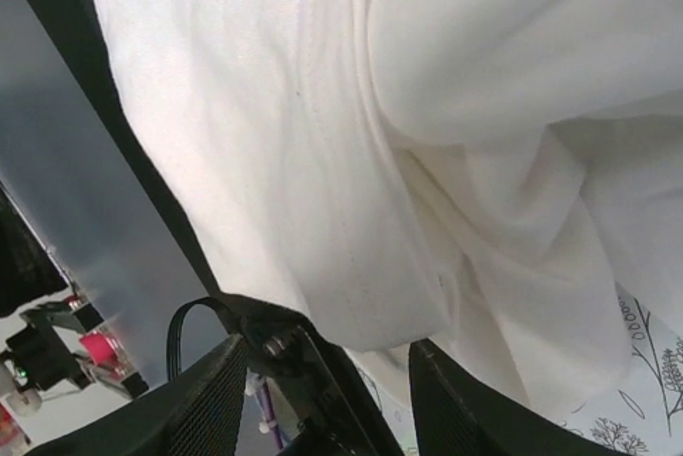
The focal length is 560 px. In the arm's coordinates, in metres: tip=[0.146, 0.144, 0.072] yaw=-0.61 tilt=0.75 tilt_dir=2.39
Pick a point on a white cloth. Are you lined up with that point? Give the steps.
White cloth: at (345, 95)
Spot straight below the gripper: (456, 236)
Error right in the image ~ -0.003 m
Error up in the image ~ 0.066 m
Image right, in the arm's axes = (cos(yaw), sin(yaw)) = (cos(-0.61), sin(-0.61)) = (0.820, -0.573)
Image up, in the arm's axes = (-sin(yaw), cos(yaw)) = (0.573, 0.820)
Move = error right * image right + error up * image up = -0.003 * (0.820, -0.573) + 0.066 * (0.573, 0.820) = (0.035, 0.056) m
Goal = tip + move = (0.146, 0.144) + (0.035, 0.056) = (0.181, 0.200) m
Distance to move = sqrt(0.035**2 + 0.056**2) = 0.066 m
Lined up (within 0.02 m)? 0.066 >= 0.02, so no
